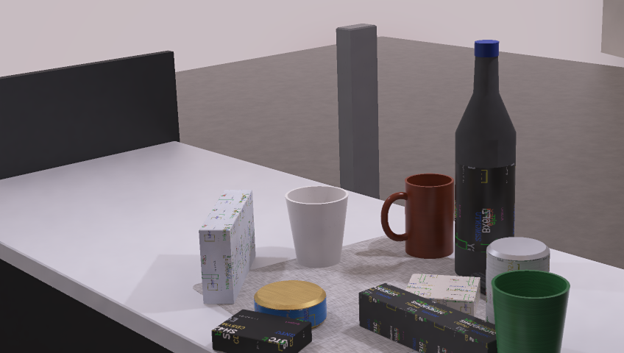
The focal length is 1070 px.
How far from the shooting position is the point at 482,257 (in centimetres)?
135.6

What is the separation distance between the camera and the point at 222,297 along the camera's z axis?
131.7 centimetres

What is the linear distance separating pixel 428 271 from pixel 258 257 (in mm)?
239

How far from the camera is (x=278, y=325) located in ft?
3.92

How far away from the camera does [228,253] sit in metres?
1.30

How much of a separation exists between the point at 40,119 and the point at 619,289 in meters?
1.09

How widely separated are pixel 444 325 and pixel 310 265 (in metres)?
0.33

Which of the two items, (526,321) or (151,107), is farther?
(151,107)

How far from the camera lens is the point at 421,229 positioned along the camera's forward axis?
1.44 metres

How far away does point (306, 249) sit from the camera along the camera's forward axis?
1423 mm

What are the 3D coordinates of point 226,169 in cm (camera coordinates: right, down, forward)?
(-15.4, -1.3, 192.1)

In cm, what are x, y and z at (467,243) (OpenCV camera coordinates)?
(19.8, 8.6, 136.0)

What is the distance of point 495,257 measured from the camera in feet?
3.66

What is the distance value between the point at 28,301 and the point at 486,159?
1029mm

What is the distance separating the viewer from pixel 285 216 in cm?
164.9

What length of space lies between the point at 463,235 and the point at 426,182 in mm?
144

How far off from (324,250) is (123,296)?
26.8cm

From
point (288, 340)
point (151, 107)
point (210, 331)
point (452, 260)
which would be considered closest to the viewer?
point (288, 340)

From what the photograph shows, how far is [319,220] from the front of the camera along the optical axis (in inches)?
55.17

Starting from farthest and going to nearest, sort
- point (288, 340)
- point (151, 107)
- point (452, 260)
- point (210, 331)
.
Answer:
point (151, 107) > point (452, 260) > point (210, 331) > point (288, 340)

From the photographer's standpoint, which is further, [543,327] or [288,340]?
[288,340]

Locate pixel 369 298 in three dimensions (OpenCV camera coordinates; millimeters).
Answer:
(66, 139, 1218)
